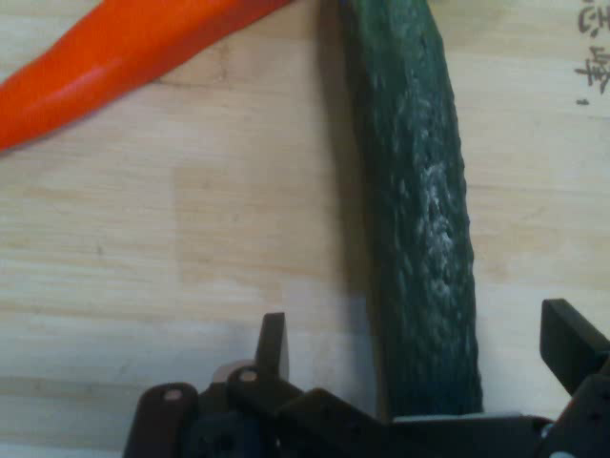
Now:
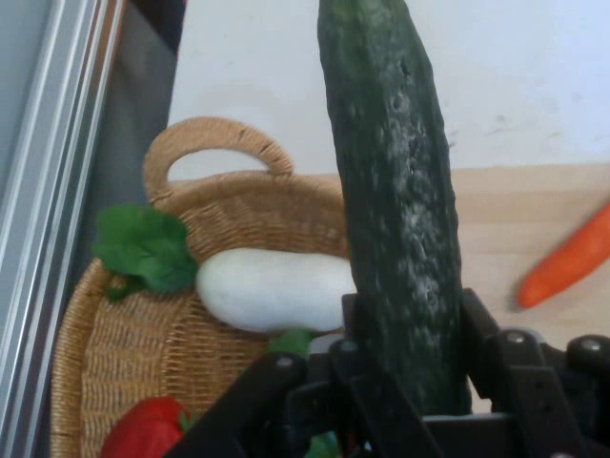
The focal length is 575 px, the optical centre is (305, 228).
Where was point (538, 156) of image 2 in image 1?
out of view
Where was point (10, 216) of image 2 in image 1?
out of view
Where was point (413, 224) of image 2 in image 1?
moved
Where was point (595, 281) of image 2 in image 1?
[114, 133]
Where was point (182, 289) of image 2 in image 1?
out of view
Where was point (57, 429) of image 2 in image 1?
out of view
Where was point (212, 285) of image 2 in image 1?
out of view
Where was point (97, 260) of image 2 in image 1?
out of view
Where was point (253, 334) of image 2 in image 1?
out of view
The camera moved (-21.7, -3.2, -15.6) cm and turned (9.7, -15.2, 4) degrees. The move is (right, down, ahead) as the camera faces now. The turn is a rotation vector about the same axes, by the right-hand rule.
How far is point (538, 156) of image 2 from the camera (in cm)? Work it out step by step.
Same point in image 1: out of view, so can't triangulate
Depth by eye ≈ 45.9 cm
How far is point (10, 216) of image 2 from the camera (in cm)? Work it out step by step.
Same point in image 1: out of view, so can't triangulate
Depth by eye ≈ 54.9 cm
